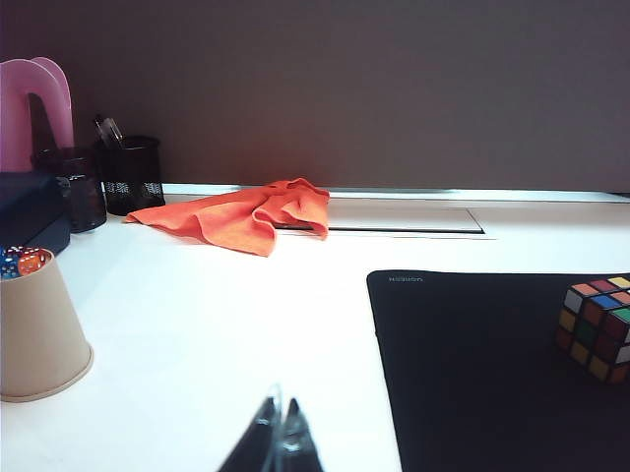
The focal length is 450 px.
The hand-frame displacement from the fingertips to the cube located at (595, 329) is 0.216 metres to the right, 0.151 metres down and 0.205 metres forward.
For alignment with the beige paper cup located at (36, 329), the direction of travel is left.
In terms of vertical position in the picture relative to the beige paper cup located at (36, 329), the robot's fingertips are further down.
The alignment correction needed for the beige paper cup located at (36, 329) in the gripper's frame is 0.198 metres to the left and 0.135 metres down.
